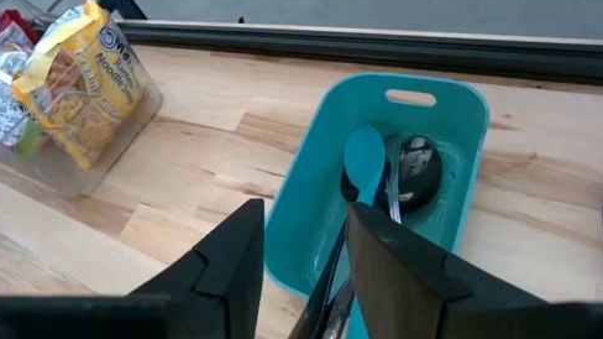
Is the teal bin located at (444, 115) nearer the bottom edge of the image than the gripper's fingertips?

No

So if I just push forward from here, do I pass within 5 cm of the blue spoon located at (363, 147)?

No

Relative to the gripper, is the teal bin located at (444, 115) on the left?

No

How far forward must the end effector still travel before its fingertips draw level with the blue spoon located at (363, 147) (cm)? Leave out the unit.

17.8

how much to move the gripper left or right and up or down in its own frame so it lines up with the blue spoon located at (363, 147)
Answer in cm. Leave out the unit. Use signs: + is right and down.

(5.7, 4.5)

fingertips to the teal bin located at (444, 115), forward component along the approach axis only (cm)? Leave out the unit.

16.7

